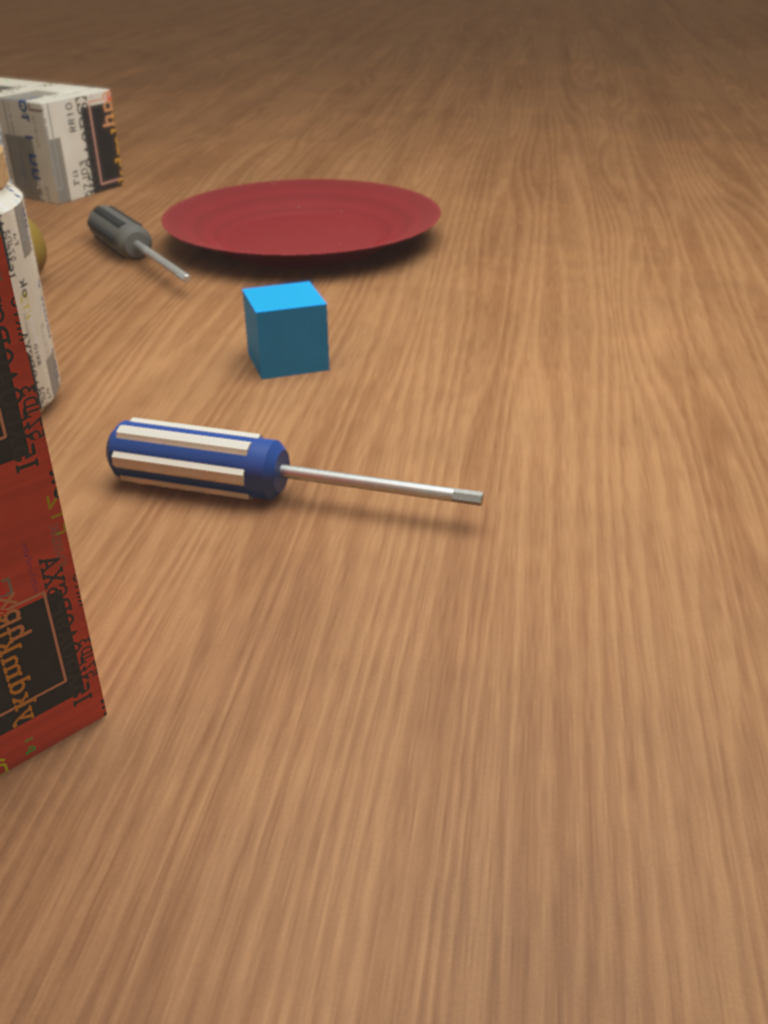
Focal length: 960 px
What's the camera's distance to pixel (x=271, y=161) in mm? Leave out the unit.
Answer: 809
whats closer to the camera pixel (x=169, y=498) or the block seen at (x=286, y=330)
Answer: pixel (x=169, y=498)
I need to know which is nearer the camera, the screwdriver seen at (x=234, y=464) or pixel (x=21, y=715).
Answer: pixel (x=21, y=715)
